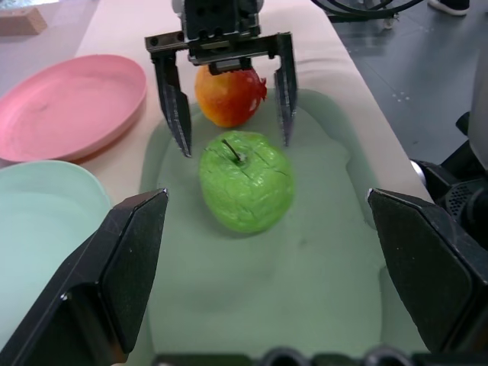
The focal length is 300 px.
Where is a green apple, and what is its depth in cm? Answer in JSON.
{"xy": [245, 181], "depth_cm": 19.4}
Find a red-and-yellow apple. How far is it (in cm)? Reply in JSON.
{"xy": [229, 95], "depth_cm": 27.7}
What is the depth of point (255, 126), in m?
0.307
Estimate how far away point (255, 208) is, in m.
0.202
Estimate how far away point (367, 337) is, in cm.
18.0
